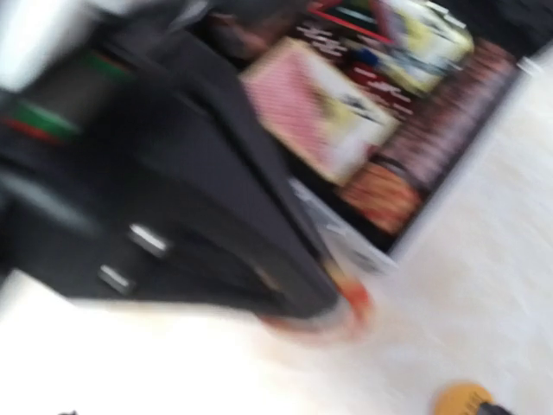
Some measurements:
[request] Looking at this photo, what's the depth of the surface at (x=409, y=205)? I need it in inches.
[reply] around 10.0in
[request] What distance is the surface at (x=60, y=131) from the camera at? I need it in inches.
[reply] around 2.4in
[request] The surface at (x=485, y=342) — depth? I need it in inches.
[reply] around 10.8in
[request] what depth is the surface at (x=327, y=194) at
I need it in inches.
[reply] around 10.1in
